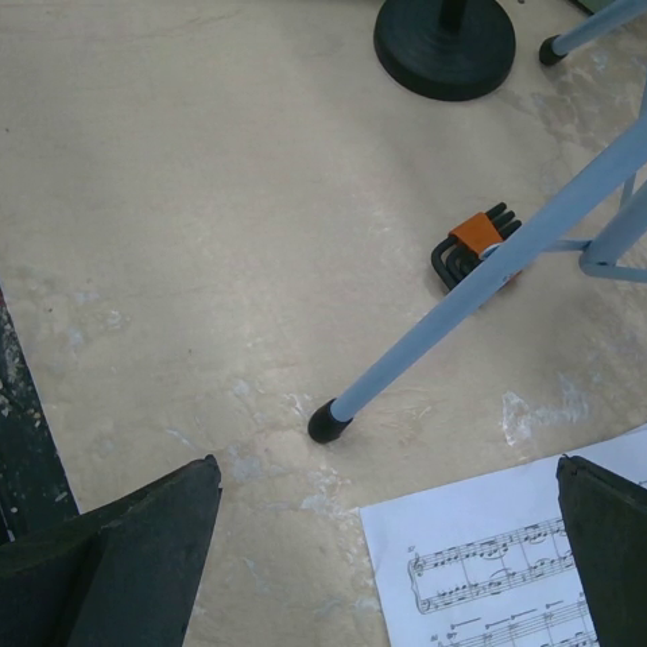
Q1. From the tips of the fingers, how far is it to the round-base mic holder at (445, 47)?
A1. 378 millimeters

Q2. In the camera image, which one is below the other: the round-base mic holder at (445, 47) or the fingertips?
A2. the fingertips

